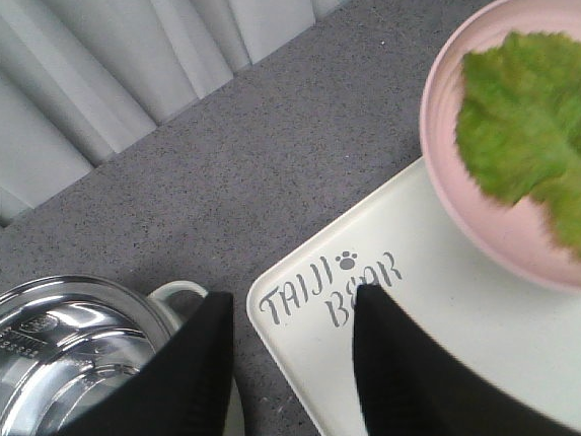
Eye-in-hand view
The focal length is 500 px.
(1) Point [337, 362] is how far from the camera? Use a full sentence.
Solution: The distance between the camera and point [337, 362] comes out to 17.7 in.
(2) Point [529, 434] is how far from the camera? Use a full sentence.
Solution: The distance between the camera and point [529, 434] comes out to 2.5 in.
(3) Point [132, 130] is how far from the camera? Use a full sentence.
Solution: The distance between the camera and point [132, 130] comes out to 24.9 in.
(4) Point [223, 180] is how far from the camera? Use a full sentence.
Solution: The distance between the camera and point [223, 180] comes out to 22.9 in.
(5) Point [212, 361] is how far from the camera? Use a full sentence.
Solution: The distance between the camera and point [212, 361] comes out to 3.7 in.
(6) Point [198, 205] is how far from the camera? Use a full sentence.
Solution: The distance between the camera and point [198, 205] comes out to 22.6 in.
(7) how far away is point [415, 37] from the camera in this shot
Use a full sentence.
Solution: From the viewpoint of this photo, point [415, 37] is 24.0 in away.
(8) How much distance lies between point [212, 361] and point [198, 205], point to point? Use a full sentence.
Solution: In the real scene, point [212, 361] and point [198, 205] are separated by 19.3 in, point to point.
